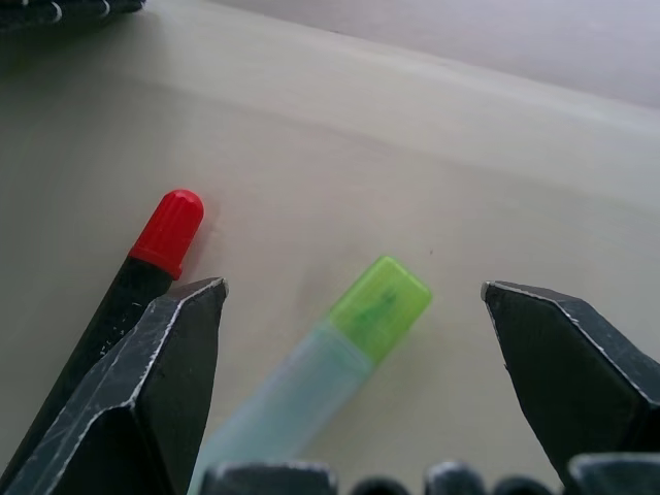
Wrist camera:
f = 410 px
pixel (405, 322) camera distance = 5.7 in.
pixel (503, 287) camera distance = 3.8 in.
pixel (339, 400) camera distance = 5.6 in.
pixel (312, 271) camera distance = 6.2 in.
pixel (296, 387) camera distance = 5.6 in.
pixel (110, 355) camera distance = 2.5 in.
